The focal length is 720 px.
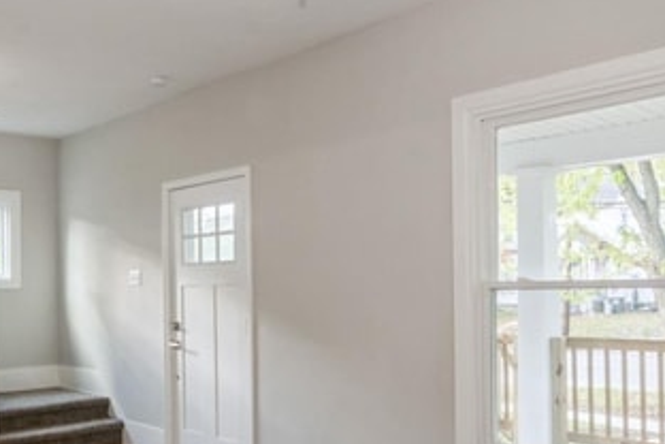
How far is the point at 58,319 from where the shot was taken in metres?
6.92

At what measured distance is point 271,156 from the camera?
4824 mm

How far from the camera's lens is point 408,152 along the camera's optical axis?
4.02m

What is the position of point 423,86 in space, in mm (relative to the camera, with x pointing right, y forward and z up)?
(466, 3978, 702)

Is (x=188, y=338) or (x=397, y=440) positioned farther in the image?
(x=188, y=338)

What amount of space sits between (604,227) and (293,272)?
1.90 metres

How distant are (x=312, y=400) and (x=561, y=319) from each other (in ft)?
5.18

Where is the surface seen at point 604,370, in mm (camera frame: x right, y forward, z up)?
(1593, 4344, -887)

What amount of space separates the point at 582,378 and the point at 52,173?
5206 millimetres

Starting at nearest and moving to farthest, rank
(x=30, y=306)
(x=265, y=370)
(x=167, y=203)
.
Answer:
(x=265, y=370) < (x=167, y=203) < (x=30, y=306)

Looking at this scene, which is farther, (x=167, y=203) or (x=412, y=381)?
(x=167, y=203)

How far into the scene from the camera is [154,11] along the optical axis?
13.0ft

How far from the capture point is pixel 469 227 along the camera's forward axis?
3.69 m

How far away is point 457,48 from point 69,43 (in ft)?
7.52

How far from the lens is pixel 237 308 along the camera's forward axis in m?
5.02

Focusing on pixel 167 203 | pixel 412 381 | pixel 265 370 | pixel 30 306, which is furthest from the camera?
pixel 30 306

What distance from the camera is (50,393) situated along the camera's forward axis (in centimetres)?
642

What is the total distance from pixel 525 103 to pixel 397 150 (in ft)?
2.48

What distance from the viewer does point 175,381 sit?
5.54 metres

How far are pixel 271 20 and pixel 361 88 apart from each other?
25.0 inches

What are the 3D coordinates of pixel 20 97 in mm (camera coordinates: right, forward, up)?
(-2421, 5491, 961)

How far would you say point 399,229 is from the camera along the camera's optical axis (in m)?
4.02
